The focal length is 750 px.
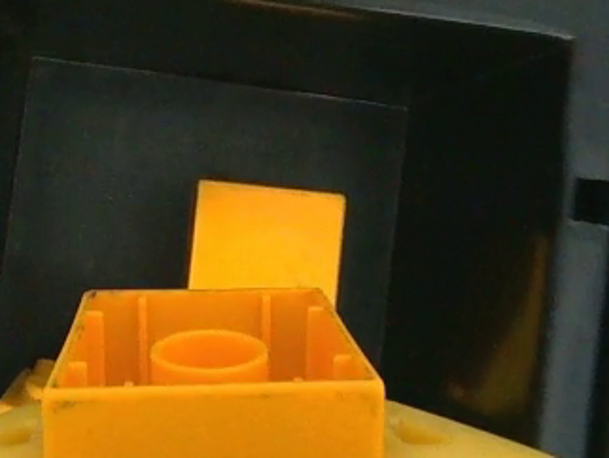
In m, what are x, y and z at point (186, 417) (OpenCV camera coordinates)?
(-0.011, 0.017, 0.067)

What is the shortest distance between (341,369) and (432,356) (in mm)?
87

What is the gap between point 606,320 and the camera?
0.124 metres

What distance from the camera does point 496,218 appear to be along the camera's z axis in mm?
142

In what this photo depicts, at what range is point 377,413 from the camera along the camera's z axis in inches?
2.76

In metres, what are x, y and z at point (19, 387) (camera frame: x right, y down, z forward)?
(-0.064, 0.036, 0.164)

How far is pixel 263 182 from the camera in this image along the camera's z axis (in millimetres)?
189

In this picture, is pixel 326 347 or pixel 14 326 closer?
pixel 326 347

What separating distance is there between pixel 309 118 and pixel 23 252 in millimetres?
80

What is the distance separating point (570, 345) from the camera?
0.402 ft

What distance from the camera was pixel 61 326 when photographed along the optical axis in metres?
0.181

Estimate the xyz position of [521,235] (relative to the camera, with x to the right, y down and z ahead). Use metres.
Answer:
(0.037, 0.001, 0.133)

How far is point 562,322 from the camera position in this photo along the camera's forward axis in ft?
0.401

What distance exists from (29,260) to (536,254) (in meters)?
0.118

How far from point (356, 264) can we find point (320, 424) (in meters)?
0.125

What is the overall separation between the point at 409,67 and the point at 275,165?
0.163 ft

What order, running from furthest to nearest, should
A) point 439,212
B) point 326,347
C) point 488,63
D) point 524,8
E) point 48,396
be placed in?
point 439,212 → point 488,63 → point 524,8 → point 326,347 → point 48,396

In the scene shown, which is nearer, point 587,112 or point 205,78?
point 587,112

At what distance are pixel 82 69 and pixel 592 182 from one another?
120 millimetres

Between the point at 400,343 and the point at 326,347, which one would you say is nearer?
the point at 326,347

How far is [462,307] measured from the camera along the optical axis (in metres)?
0.152

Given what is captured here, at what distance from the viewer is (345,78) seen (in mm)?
168

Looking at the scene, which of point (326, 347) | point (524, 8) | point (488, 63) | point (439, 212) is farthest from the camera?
point (439, 212)
